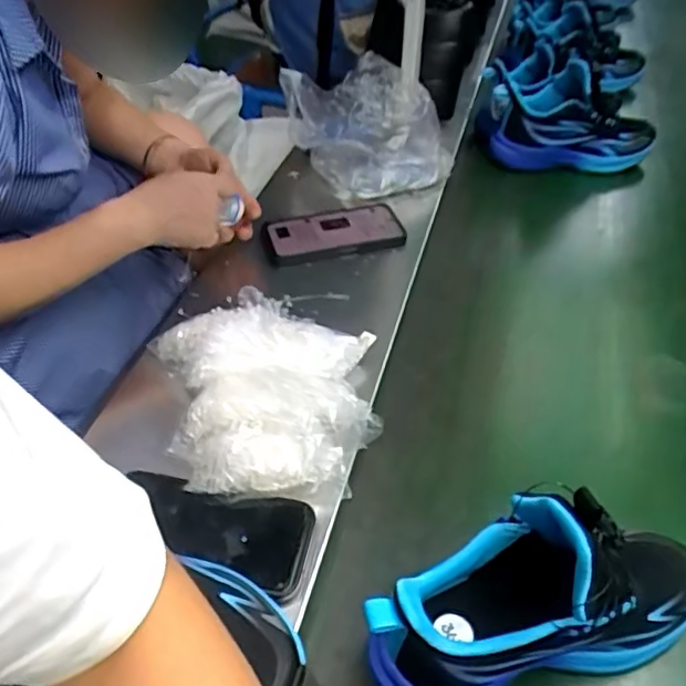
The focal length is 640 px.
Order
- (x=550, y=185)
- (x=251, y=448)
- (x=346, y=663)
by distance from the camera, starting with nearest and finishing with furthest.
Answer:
1. (x=346, y=663)
2. (x=251, y=448)
3. (x=550, y=185)

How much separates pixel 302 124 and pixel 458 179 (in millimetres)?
236

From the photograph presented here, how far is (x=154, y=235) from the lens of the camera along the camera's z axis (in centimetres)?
60.2

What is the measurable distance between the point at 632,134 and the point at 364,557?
0.784 meters

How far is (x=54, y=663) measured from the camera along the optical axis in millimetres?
234

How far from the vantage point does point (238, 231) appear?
736mm

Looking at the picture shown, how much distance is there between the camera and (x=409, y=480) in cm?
55.5

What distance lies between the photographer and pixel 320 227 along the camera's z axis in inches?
31.04

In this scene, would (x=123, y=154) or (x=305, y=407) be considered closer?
(x=305, y=407)

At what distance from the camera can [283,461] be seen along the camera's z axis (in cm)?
50.0

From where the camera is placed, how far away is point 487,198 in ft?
3.027

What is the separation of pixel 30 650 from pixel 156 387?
0.474m

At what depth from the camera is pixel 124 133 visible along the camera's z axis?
831mm

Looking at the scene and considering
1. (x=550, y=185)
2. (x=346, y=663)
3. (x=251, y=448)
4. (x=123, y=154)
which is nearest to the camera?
(x=346, y=663)

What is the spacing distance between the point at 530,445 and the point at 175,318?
35.8 cm

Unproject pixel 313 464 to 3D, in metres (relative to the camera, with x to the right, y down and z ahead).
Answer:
(-0.023, 0.095, 0.504)

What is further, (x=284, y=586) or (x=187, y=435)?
(x=187, y=435)

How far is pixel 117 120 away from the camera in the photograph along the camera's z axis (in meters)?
0.837

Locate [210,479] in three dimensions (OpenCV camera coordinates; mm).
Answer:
(-104, 108, 506)

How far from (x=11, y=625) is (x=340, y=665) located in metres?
0.279

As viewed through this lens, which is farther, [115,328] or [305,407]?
[115,328]

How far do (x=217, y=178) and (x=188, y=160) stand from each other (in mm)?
103

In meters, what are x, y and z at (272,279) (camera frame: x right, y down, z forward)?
(-0.083, -0.075, 0.753)
